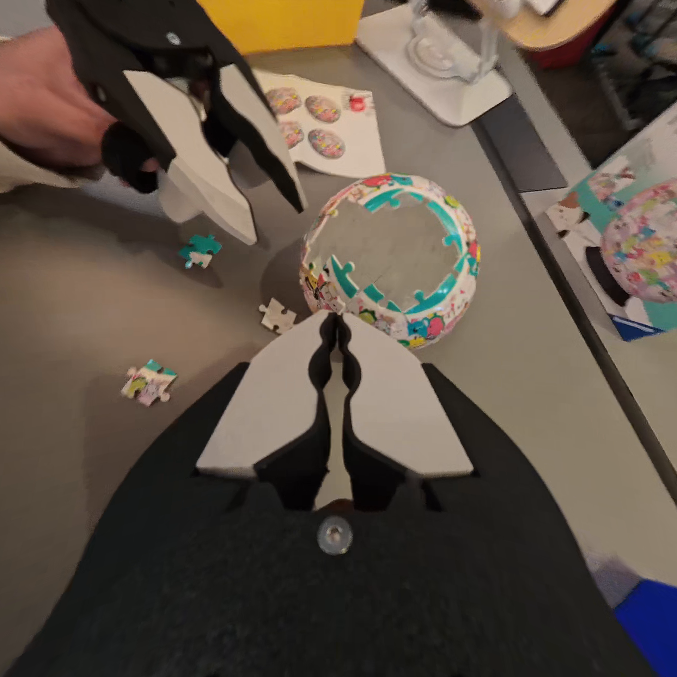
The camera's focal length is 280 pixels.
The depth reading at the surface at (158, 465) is 0.063 meters.
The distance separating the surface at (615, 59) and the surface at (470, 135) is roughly 2.966 meters.
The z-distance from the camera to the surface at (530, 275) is 0.341 meters.
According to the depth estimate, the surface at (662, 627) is 0.208 meters from the camera.
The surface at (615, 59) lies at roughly 2.030 meters from the camera.
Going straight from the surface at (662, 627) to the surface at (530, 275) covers 0.317 meters.
